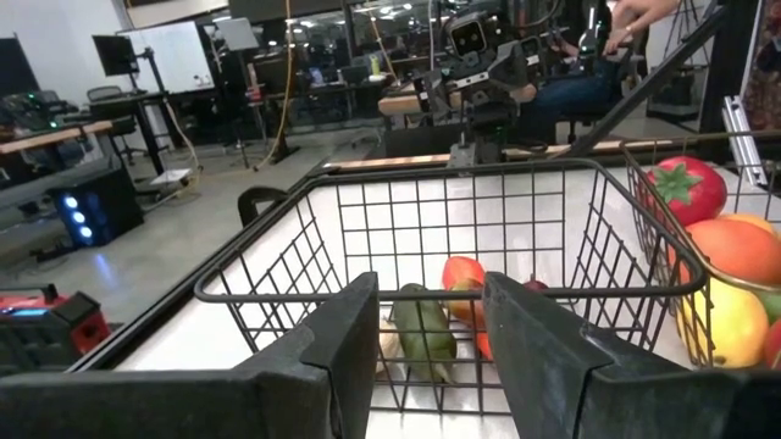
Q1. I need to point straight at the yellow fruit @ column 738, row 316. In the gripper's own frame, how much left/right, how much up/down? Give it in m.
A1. The sideways and vertical offset from the gripper's axis to the yellow fruit @ column 738, row 316 is 0.230 m right and 0.099 m down.

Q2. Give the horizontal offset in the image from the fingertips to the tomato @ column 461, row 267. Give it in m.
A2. 0.053 m right to line up with the tomato @ column 461, row 267.

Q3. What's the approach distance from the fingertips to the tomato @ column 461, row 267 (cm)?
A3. It's 24.3 cm.

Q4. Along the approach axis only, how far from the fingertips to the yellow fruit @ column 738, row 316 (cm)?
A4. 13.9 cm ahead.

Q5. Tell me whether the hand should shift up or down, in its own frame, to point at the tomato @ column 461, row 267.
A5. To aim directly at the tomato @ column 461, row 267, the end effector must shift, in its own frame, down.

